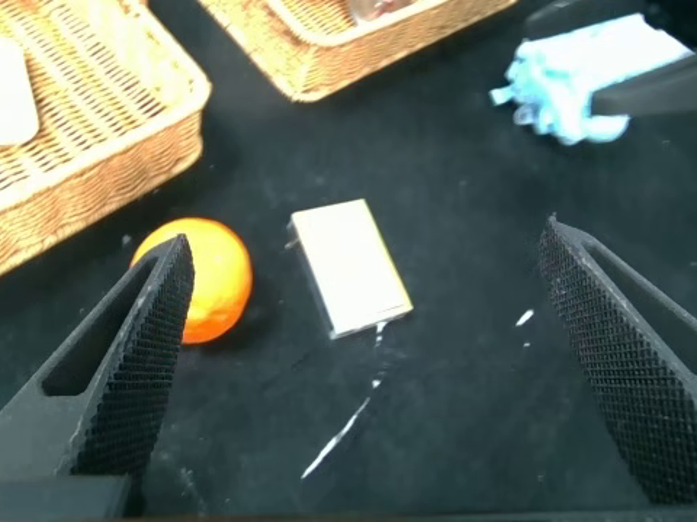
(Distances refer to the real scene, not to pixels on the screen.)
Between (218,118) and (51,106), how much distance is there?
0.123 meters

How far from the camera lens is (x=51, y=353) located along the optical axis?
27.5cm

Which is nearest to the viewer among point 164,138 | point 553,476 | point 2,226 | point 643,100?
point 643,100

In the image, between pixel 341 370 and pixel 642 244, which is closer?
pixel 341 370

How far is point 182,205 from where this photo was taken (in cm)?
34.4

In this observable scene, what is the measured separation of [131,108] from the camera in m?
0.357

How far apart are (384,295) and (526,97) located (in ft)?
0.918

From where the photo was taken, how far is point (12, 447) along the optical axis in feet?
0.213

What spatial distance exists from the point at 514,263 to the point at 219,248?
0.888 feet

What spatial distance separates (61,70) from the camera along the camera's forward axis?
35.0 cm

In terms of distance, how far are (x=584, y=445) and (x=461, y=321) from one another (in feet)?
0.431

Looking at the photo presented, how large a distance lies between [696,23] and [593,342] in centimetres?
24.6

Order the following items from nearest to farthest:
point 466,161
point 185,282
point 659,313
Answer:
point 659,313, point 185,282, point 466,161

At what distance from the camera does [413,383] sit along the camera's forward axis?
343 millimetres

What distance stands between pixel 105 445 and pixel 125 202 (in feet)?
0.953

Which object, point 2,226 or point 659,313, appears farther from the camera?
point 2,226

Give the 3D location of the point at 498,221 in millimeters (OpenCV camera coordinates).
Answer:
(138, -37, 439)

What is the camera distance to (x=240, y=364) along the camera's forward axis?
12.13 inches

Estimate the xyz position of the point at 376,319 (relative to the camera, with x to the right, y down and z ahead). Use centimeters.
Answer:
(2.0, 4.2, 33.7)

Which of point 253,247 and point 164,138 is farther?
point 253,247

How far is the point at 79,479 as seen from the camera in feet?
0.199

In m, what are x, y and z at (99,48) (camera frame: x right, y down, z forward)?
(-0.202, -0.173, 0.369)

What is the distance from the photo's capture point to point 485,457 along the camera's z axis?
0.336 metres
